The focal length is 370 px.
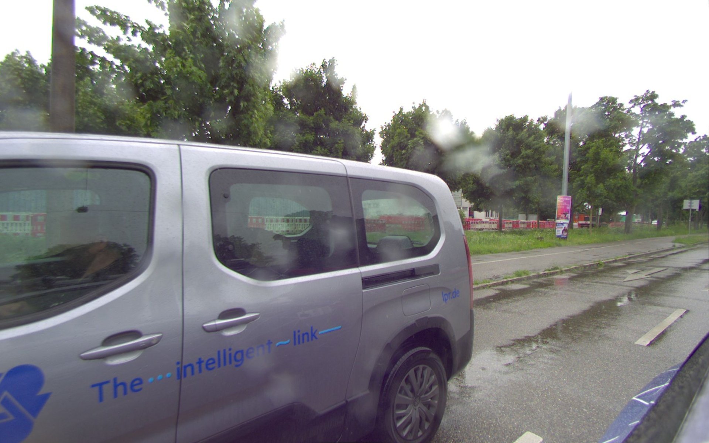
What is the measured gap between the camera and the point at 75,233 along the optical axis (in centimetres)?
129

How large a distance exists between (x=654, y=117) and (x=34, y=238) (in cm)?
3855

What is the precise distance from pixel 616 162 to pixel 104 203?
3192 cm

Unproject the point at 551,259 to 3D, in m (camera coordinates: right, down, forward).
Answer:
(7.32, 1.48, 13.31)

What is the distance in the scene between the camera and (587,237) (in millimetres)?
23920

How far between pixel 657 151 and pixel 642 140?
7.37 feet

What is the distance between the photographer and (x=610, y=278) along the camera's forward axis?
9.87 meters

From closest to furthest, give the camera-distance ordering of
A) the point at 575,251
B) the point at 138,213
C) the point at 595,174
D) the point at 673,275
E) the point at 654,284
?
the point at 138,213
the point at 654,284
the point at 673,275
the point at 575,251
the point at 595,174

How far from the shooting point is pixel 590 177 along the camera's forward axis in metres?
25.3

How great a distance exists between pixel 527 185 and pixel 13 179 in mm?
32604

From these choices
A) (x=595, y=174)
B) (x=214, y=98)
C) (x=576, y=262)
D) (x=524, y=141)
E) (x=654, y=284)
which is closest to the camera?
(x=214, y=98)

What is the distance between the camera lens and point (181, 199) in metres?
1.48

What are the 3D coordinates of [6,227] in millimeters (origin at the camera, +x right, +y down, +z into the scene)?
(-1061, 30, 1132)

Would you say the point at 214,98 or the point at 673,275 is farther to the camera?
the point at 673,275

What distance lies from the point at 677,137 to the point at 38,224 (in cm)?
4040

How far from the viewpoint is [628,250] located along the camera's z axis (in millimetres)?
18157

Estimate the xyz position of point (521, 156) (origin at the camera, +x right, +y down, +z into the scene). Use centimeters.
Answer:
(1398, -476, 2979)

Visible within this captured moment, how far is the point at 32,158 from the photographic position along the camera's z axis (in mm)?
1203

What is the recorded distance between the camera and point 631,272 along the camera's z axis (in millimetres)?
10997

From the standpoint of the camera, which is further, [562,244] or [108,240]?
[562,244]

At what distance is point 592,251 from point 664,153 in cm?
2326

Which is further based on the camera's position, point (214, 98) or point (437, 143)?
point (437, 143)

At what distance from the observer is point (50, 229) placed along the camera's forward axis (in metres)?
1.23
